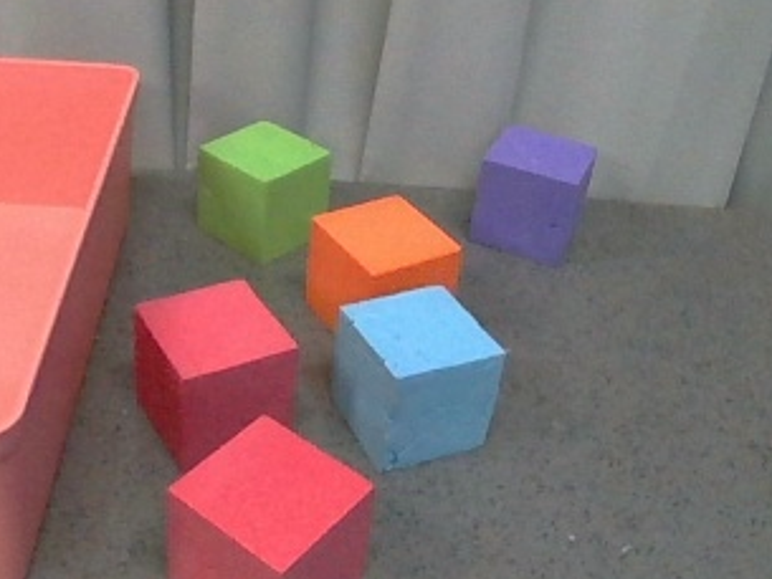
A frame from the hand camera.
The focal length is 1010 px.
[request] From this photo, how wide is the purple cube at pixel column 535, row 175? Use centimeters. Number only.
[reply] 6.6
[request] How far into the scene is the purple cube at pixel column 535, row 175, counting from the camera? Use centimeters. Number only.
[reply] 63.0
